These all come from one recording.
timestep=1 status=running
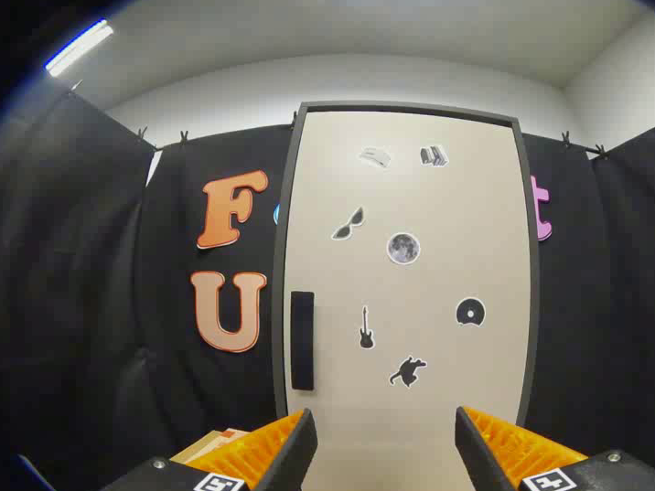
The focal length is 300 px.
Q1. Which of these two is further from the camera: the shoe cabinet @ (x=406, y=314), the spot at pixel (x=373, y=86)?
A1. the spot at pixel (x=373, y=86)

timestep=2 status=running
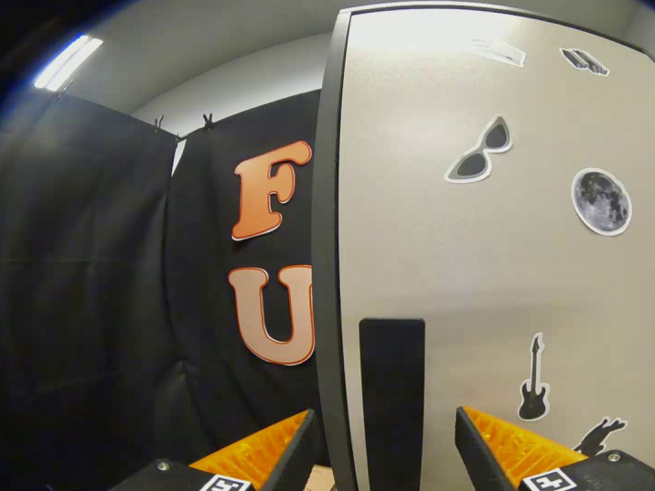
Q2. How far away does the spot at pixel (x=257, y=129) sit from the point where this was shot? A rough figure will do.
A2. 36 inches

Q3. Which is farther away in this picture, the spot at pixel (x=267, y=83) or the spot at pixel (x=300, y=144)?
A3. the spot at pixel (x=267, y=83)

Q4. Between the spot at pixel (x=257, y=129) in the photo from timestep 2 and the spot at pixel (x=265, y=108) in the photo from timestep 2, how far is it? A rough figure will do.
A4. 4 inches

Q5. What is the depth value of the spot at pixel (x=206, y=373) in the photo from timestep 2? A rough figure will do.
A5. 32 inches

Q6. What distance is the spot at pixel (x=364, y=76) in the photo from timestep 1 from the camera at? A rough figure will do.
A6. 48 inches

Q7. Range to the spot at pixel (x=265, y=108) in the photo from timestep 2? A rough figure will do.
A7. 36 inches

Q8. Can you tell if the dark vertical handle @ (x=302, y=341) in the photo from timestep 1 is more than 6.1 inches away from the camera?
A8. yes

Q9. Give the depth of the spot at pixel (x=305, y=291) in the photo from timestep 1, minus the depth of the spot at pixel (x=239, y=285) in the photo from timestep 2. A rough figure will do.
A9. -18 inches

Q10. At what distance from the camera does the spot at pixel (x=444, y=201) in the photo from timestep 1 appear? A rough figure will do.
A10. 16 inches

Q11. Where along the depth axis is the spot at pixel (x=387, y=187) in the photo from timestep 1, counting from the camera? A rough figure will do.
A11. 16 inches

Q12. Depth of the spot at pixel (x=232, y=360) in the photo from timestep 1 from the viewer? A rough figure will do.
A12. 37 inches

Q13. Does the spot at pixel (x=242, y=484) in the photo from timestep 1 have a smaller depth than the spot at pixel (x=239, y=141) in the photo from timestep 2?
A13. yes

